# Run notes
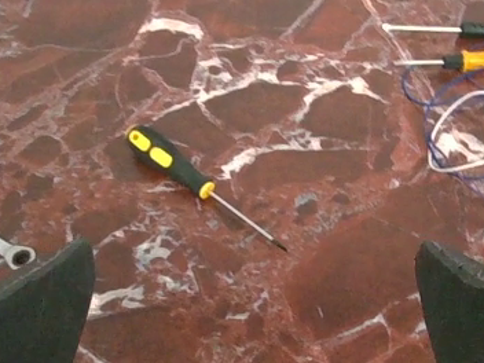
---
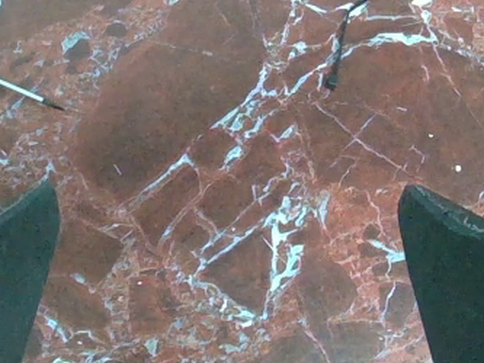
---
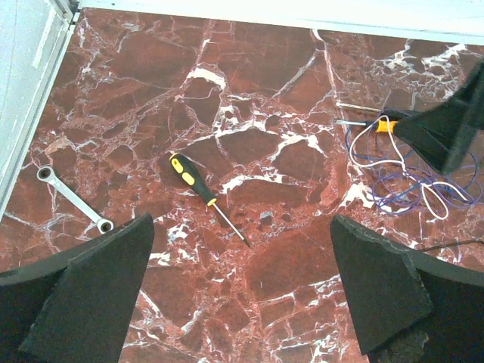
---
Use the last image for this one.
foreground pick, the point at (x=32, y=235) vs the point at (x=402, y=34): The point at (x=32, y=235).
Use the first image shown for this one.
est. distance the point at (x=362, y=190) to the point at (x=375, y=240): 4.3cm.
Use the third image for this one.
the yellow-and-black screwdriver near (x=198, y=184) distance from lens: 38.6cm.
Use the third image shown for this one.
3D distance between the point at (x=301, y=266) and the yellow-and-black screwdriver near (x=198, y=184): 16.8cm.
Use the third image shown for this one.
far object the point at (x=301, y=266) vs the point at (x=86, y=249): The point at (x=301, y=266).
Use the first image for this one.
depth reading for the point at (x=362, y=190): 40.6cm.
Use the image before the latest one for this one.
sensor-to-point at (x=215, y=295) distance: 31.1cm.
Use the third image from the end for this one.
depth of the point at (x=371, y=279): 36.3cm.
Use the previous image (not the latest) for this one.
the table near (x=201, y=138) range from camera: 33.3cm.
